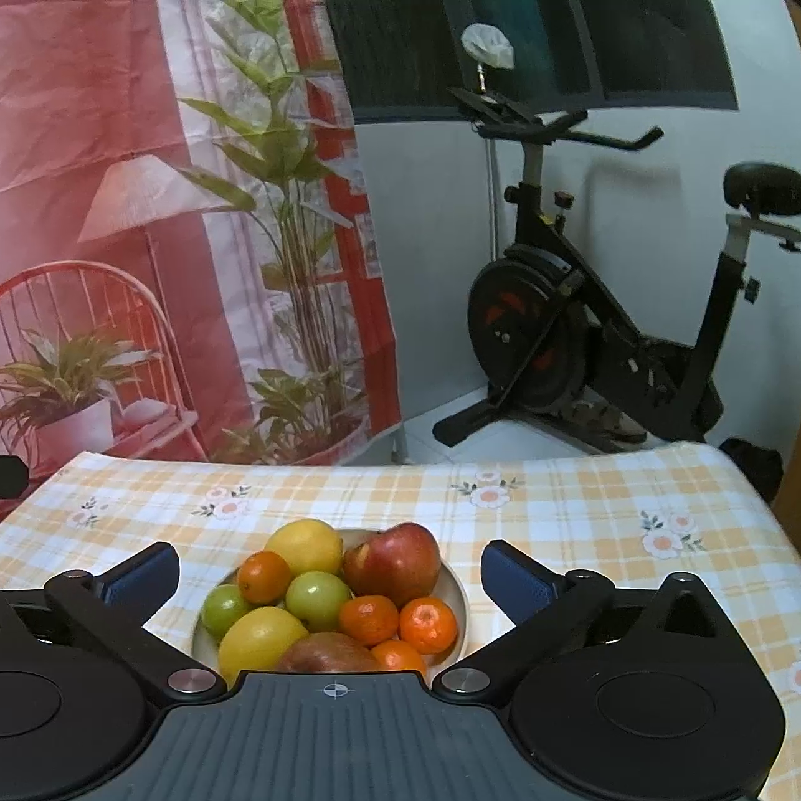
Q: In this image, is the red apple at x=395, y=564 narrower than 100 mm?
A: Yes.
